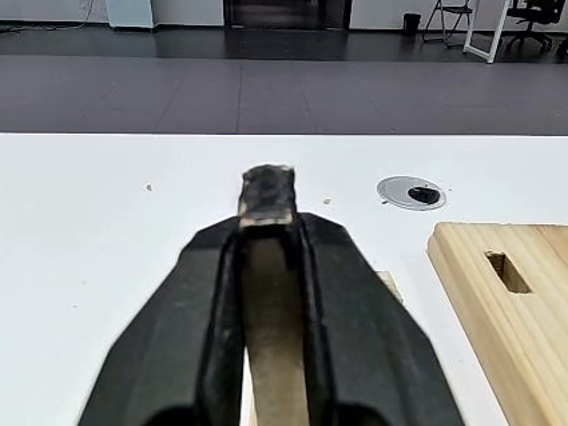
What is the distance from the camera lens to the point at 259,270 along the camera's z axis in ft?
0.256

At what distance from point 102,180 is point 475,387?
0.993ft

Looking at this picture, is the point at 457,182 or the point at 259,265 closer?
the point at 259,265

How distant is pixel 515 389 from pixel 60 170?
1.168ft

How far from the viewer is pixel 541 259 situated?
0.728 feet

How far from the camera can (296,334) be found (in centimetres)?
8.4

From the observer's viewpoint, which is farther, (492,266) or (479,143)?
(479,143)

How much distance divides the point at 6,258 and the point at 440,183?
332 mm

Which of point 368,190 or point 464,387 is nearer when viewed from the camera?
point 464,387

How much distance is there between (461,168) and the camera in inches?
15.17

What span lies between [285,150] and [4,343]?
0.909 feet

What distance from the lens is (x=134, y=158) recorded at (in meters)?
0.373

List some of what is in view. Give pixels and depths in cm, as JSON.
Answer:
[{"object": "thin wooden bar", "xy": [274, 350], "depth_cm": 8.6}]

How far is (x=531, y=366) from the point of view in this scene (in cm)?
16.9

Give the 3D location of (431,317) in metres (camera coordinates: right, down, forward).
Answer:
(0.082, 0.058, 0.222)

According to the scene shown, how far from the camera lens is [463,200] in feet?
1.097

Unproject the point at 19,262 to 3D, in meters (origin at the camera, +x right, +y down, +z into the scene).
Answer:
(-0.161, 0.030, 0.252)

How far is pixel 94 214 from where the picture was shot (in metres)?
0.297
